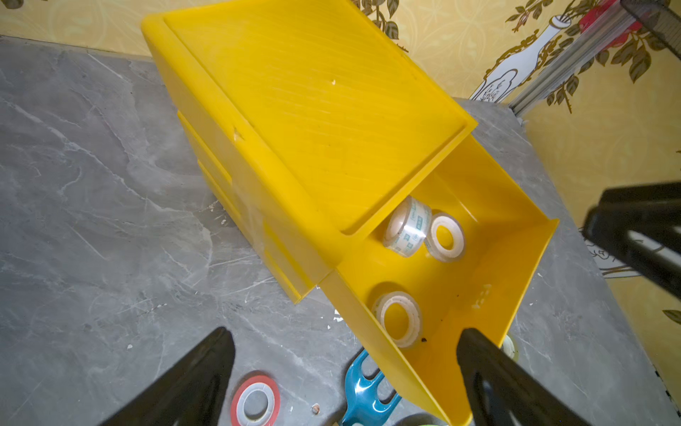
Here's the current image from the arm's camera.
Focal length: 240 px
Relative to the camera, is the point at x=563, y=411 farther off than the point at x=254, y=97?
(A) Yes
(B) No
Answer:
B
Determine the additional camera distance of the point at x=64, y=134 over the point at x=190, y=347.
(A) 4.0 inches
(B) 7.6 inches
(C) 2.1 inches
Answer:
C
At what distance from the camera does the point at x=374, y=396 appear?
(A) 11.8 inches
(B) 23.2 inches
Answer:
A
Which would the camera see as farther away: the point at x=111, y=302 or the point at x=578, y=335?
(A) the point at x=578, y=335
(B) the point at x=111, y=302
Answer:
A
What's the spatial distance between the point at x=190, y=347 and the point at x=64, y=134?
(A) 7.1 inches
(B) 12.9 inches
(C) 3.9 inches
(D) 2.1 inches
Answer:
B
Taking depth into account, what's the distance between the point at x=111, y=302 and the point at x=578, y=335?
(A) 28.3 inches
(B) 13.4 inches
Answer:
A
